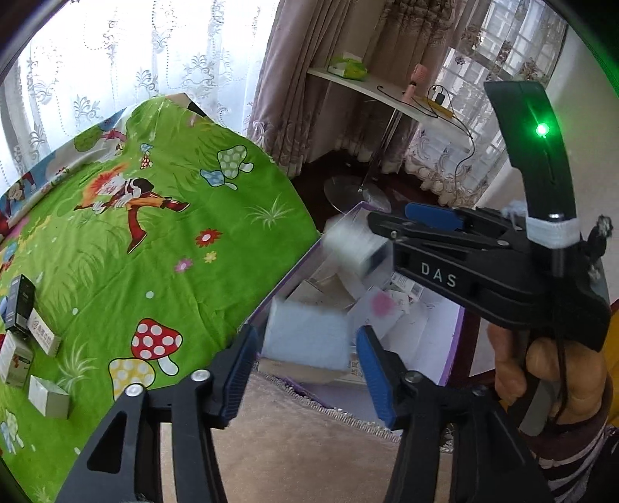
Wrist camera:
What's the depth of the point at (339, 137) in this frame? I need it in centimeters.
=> 144.3 centimeters
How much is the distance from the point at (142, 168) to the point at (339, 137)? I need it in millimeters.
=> 1405 millimeters
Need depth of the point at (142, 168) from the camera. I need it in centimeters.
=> 35.0 centimeters
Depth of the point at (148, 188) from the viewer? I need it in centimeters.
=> 32.6 centimeters
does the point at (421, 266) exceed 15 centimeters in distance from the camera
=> No
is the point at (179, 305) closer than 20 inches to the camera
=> Yes
